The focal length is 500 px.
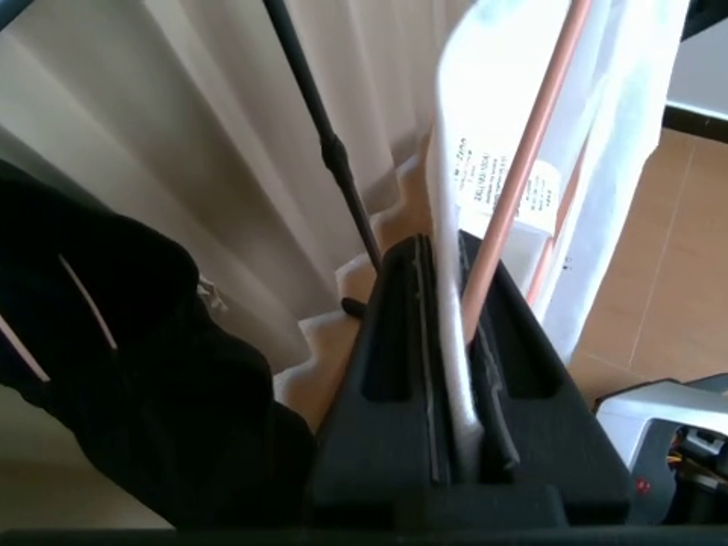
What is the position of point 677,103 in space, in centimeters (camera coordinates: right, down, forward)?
(93.3, -50.4, 138.4)

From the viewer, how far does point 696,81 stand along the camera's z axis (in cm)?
128.6

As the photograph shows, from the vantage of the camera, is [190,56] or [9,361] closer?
[9,361]

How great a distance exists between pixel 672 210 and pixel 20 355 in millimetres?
1547

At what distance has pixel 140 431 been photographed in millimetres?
342

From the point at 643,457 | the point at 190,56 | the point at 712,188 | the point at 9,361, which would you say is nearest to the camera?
the point at 9,361

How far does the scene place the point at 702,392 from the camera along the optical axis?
94.4cm

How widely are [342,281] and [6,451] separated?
924 mm

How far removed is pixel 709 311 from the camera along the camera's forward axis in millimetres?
1217

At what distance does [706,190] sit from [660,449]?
841 mm

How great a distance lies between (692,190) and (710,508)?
0.902 meters

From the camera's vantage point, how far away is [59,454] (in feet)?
2.463

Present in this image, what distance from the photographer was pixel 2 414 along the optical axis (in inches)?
25.06

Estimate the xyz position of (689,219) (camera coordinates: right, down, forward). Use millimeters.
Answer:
(938, -155, 1339)

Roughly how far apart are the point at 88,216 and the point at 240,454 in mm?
248

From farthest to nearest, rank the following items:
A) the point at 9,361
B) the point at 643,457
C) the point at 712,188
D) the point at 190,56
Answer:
1. the point at 712,188
2. the point at 643,457
3. the point at 190,56
4. the point at 9,361

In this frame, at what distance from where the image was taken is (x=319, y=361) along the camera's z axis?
141.2 centimetres

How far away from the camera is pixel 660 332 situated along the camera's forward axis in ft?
4.028

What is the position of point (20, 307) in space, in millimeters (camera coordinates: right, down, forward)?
(-263, 26, 398)

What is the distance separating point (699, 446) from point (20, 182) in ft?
3.955

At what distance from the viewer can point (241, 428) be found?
0.414 m

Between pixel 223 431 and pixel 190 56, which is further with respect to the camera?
pixel 190 56

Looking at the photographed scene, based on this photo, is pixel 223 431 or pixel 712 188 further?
pixel 712 188
